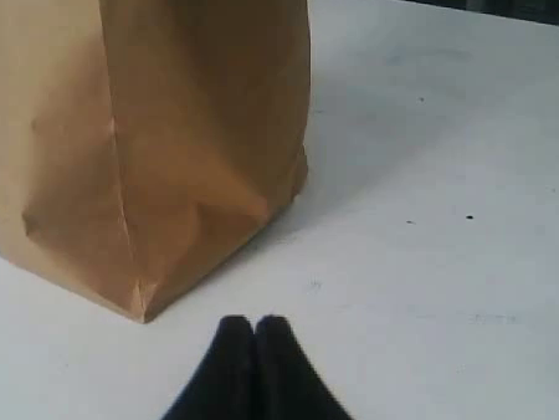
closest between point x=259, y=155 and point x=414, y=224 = point x=259, y=155
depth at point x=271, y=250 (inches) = 16.7
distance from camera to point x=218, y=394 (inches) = 3.4
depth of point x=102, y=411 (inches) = 12.6
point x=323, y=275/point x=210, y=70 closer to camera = point x=210, y=70
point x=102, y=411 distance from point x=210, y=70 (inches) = 7.3
